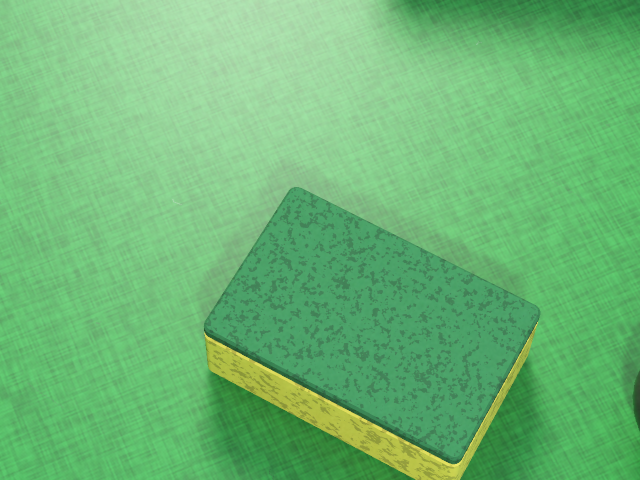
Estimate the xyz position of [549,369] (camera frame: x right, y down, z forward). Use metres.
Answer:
(0.089, 0.050, 0.711)

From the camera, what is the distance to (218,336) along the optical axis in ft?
2.20

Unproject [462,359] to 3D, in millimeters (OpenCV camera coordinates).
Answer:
(52, 44, 668)

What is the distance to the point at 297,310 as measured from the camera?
0.68 metres

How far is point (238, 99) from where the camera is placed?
2.503 feet

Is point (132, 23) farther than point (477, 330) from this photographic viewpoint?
Yes

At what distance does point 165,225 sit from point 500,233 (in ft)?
0.44

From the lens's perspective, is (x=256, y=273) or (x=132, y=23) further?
(x=132, y=23)

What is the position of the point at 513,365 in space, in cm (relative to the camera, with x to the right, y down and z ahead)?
(7.1, 4.6, 67.1)

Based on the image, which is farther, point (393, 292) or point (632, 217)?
point (632, 217)

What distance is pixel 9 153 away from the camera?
2.459 feet

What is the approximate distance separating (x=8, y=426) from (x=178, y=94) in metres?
0.16

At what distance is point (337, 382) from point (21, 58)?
0.21 m

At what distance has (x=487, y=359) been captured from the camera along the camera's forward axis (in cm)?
66.8

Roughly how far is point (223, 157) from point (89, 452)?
137mm

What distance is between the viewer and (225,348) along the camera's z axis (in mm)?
677

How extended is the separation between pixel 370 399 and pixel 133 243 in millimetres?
130

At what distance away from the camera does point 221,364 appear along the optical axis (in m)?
0.69

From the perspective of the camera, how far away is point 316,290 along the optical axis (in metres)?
0.68

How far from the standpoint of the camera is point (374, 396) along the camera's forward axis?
661 mm

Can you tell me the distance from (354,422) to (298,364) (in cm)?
3.0
